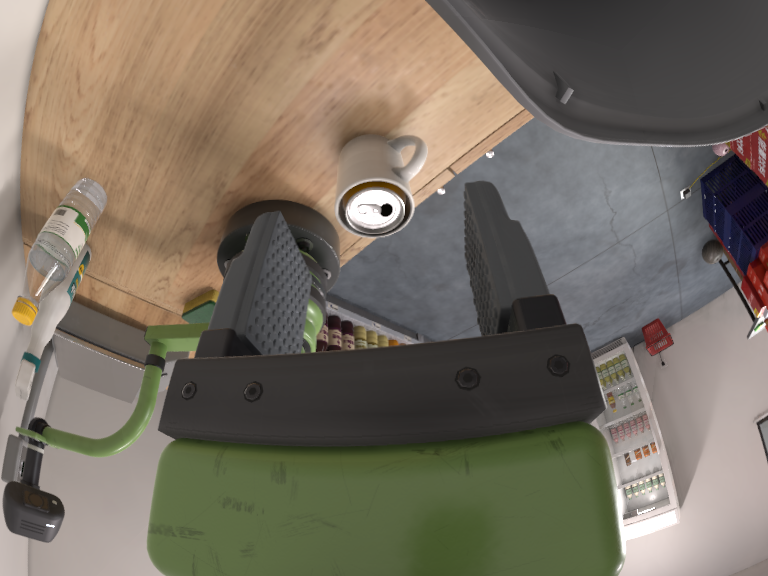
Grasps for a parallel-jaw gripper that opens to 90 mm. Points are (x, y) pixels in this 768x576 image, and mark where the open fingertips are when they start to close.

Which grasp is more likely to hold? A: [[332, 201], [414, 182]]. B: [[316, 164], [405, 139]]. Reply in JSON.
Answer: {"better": "A", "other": "slips"}

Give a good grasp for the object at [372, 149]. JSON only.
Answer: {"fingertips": [[329, 193], [414, 183]]}

